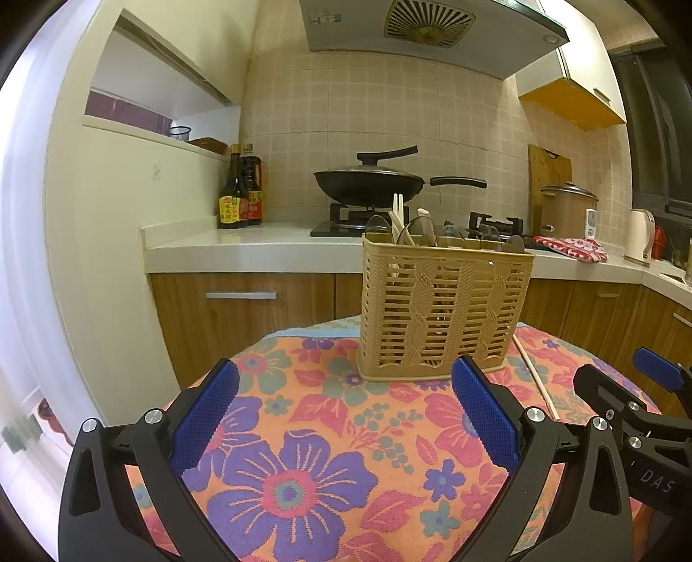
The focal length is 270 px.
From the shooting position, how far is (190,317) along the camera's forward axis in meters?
0.482

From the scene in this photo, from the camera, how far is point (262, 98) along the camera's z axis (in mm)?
838

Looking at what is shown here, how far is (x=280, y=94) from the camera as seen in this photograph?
0.838 meters

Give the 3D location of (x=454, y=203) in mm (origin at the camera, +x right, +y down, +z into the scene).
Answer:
(446, -339, 989)

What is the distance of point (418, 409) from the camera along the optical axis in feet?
0.740

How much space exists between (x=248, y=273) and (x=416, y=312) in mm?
324

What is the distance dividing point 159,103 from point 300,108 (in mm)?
562

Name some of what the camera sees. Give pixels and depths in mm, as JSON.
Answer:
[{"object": "flowered tabletop", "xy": [303, 484], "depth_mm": 148}]

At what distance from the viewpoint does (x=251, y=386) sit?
247mm

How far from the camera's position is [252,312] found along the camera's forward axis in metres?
0.480

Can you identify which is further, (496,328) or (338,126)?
(338,126)

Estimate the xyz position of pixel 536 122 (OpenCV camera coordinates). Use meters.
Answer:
(0.931, -0.798, 0.854)

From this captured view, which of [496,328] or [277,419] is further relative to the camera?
[496,328]

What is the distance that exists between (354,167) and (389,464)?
0.643 meters

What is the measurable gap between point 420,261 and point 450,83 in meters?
1.105

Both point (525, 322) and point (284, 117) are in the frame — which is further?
point (284, 117)

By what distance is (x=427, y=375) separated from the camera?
26.7 centimetres

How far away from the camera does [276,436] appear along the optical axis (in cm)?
18.9
